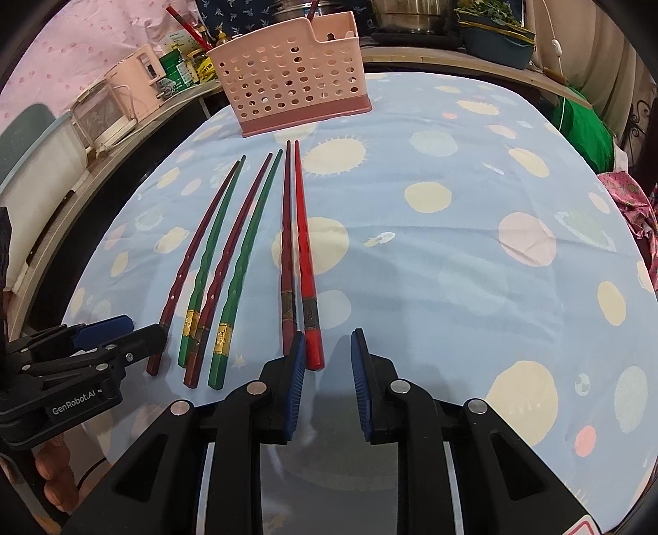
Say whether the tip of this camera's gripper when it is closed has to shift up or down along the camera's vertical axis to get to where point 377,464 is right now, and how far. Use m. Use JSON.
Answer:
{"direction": "down", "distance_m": 0.049}

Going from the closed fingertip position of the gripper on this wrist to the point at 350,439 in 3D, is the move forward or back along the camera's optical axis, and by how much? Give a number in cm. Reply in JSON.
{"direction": "back", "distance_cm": 2.8}

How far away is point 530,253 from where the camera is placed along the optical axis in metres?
0.13

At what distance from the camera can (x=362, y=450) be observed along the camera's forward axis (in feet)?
0.32

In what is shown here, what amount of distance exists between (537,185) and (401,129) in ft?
0.48

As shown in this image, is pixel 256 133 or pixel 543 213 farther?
pixel 256 133

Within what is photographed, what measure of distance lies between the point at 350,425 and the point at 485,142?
27.0cm

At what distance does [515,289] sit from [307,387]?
0.419 ft

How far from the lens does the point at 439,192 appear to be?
170mm

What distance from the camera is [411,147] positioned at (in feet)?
0.68

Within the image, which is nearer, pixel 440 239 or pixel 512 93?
pixel 440 239

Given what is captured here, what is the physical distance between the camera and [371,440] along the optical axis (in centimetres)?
6.4

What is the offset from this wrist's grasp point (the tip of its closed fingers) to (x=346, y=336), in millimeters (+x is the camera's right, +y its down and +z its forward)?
(7, -5, 1)

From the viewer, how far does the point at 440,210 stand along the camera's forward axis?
0.16m

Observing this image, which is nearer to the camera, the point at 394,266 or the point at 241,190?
the point at 394,266

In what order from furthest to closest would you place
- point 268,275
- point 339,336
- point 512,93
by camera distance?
point 512,93 → point 268,275 → point 339,336

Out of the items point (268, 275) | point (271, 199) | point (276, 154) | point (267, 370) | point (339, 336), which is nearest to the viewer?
point (267, 370)

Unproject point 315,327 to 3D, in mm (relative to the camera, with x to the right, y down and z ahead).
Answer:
(-8, 27, 134)

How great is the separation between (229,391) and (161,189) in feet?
1.01

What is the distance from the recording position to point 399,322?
12.7cm

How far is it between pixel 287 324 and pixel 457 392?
3.75 inches

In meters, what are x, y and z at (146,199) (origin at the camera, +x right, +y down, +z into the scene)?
(-0.266, -0.112, 0.286)

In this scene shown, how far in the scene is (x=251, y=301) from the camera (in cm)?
15.4

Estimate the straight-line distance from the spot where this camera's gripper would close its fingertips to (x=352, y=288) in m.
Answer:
0.04

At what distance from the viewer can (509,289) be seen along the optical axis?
120 mm

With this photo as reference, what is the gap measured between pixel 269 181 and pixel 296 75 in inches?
6.04

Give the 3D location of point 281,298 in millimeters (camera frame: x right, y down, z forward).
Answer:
(-29, 13, 148)
